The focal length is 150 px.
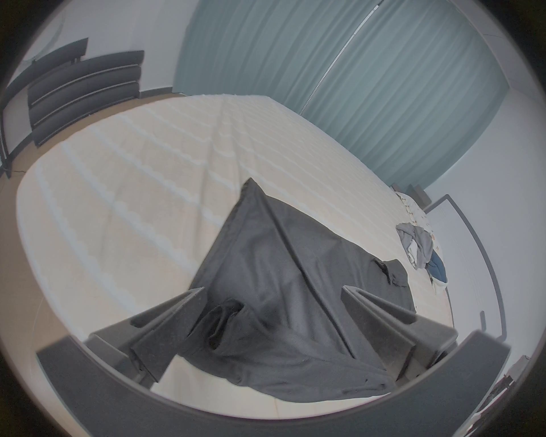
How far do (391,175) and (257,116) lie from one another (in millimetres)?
1720

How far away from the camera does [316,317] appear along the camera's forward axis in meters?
0.178

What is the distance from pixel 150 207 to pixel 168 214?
0.097 ft

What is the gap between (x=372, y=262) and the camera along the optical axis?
1.067ft

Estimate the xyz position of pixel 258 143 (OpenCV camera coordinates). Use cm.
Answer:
(-3.8, -21.7, 39.8)

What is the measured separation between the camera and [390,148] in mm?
1207

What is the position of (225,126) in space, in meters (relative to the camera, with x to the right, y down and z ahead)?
(-0.135, -0.271, 0.379)

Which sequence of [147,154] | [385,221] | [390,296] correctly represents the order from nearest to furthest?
[147,154] → [390,296] → [385,221]

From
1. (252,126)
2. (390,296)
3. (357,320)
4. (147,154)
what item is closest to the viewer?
(357,320)

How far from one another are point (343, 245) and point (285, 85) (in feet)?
5.076

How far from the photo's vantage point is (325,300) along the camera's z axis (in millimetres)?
194

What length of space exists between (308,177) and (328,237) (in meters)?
0.200

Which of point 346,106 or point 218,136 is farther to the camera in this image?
point 346,106

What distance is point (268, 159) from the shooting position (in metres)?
0.368

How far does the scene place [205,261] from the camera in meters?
0.166

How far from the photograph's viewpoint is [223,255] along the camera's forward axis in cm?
17.7

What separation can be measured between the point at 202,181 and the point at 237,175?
0.072 metres

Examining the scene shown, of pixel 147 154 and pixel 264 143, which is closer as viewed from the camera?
pixel 147 154

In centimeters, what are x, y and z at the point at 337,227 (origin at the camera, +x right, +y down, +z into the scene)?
(16.1, 2.2, 33.9)

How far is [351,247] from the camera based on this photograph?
1.004 ft

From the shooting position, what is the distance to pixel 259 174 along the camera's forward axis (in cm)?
31.4

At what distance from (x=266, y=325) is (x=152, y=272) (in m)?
0.141
